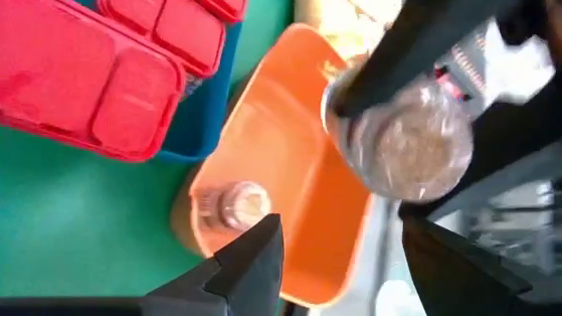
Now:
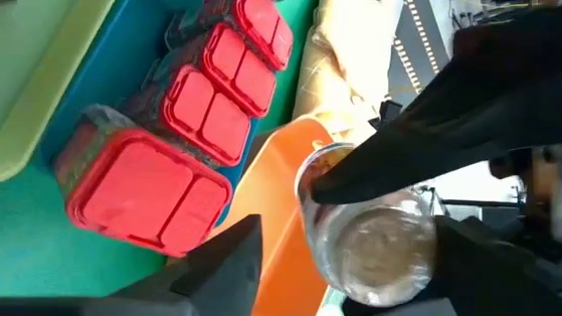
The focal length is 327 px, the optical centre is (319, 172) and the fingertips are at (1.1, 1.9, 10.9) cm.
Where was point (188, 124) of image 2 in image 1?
[136, 21]
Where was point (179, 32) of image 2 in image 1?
out of view
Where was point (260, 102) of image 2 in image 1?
[232, 1]
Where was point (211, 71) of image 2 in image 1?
out of view
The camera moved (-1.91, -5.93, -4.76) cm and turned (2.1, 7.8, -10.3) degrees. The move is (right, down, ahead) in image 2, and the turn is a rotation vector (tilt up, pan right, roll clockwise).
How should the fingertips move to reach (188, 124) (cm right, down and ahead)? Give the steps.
Same point in image 1: (136, 21)
Lens distortion: small
Corrected for the turn = (136, 21) rotated by (-2.1, -7.8, 10.3) degrees = (109, -13)
Parallax in y = -13 - 124 = -137 px
Pixels from centre = -13 - 172 = -185 px
Depth = (focal length · move down - pixels from centre · move ahead) / parallax = (327 · (-5.93) - (-185) · (-4.76)) / (-137) = (-1939.11 - 880.6) / (-137) = -2819.71 / (-137) = 20.6 cm
Right of the camera = (x - centre x) · depth / focal length = (188 - 319) · 20.6 / 327 = -8.3 cm
Down from the camera = (y - centre y) · depth / focal length = (124 - 172) · 20.6 / 327 = -3.0 cm
Offset = (right, down, depth) - fingertips = (-8.3, -3.0, 20.6) - (1.1, 1.9, 10.9) = (-9.4, -4.9, 9.7) cm
Between the fingers? no
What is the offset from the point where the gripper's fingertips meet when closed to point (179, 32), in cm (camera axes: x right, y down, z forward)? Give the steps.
Same point in image 1: out of view, so can't triangulate
Depth by eye ≈ 25.7 cm
Right of the camera = (x - centre x) · depth / focal length = (179 - 319) · 25.7 / 327 = -11.0 cm
Down from the camera = (y - centre y) · depth / focal length = (32 - 172) · 25.7 / 327 = -11.0 cm
Offset = (right, down, depth) - fingertips = (-11.0, -11.0, 25.7) - (1.1, 1.9, 10.9) = (-12.1, -12.9, 14.8) cm
Between the fingers? no
